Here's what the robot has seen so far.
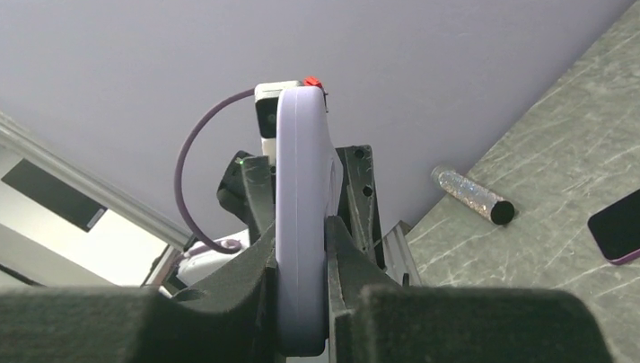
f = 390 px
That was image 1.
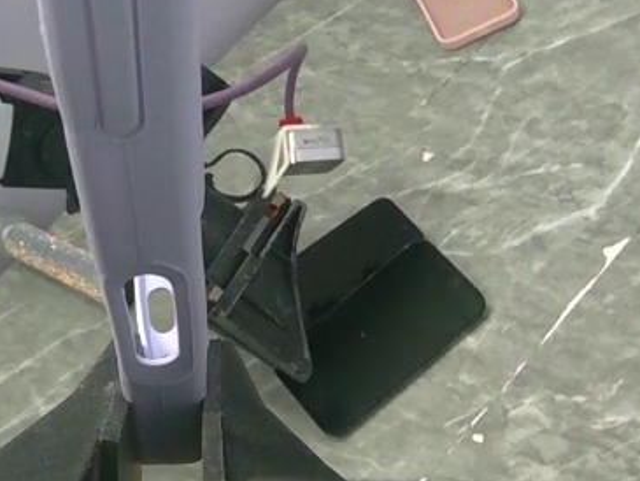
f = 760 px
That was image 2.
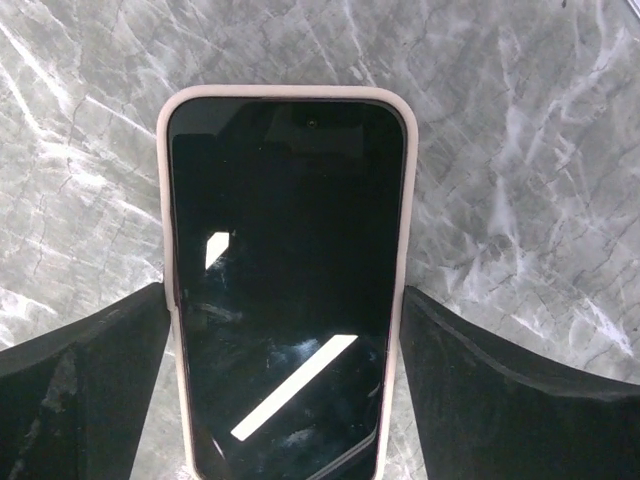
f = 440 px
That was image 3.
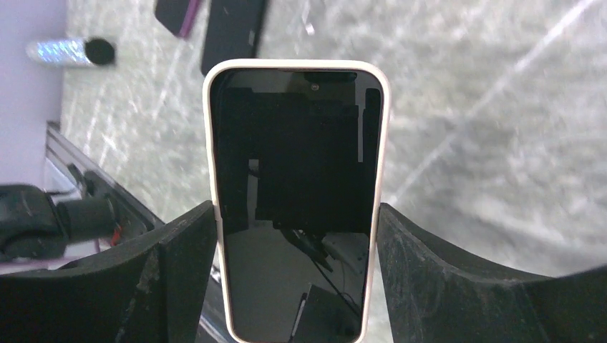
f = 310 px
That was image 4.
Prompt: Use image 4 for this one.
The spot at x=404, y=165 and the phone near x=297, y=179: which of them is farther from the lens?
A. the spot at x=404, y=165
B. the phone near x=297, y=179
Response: A

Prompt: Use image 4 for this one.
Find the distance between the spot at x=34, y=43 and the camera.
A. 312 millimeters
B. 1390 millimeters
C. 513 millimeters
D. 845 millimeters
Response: C

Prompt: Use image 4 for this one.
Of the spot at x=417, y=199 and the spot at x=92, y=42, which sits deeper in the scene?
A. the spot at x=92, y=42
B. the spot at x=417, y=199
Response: A

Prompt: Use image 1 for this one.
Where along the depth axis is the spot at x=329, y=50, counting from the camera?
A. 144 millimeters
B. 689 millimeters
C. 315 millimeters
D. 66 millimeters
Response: B

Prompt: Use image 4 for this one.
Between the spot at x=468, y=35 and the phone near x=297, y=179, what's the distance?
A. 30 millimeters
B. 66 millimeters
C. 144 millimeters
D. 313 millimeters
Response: C

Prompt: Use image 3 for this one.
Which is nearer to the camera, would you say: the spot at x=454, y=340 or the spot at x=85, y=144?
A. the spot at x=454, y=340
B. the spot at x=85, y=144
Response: A

